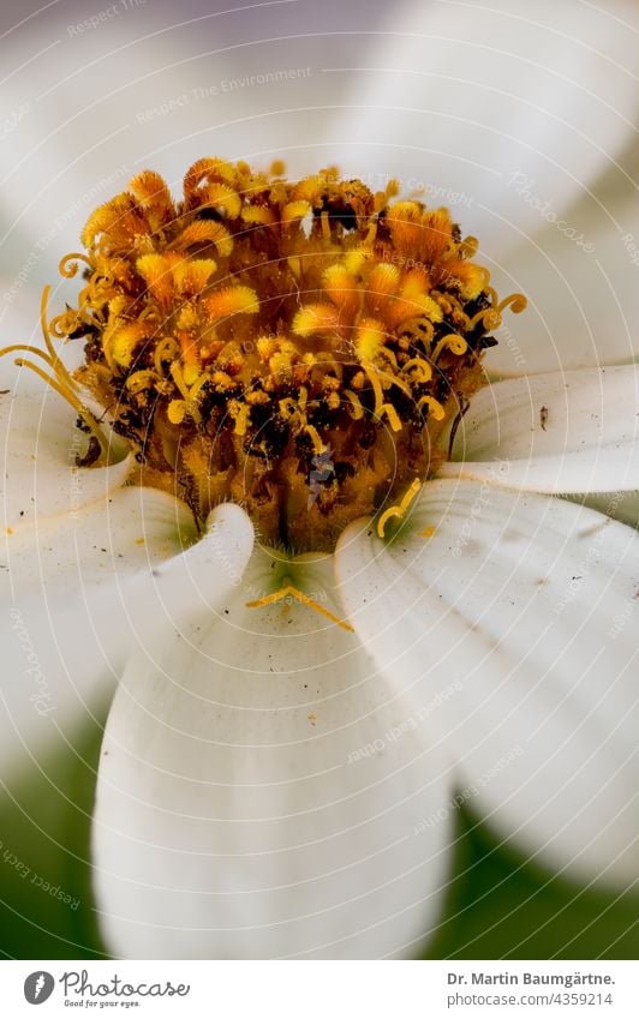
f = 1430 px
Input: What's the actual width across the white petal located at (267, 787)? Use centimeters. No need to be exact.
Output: About 1 centimetre.
